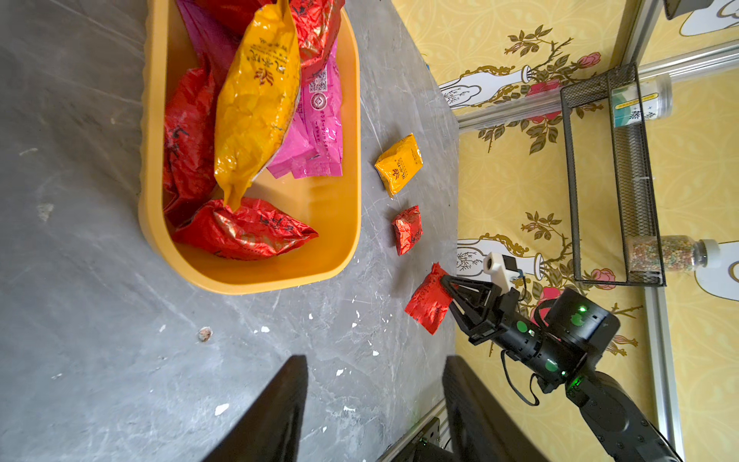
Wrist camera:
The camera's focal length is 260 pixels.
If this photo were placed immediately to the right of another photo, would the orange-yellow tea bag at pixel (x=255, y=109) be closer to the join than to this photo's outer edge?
yes
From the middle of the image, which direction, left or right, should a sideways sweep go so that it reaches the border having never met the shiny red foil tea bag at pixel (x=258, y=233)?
right
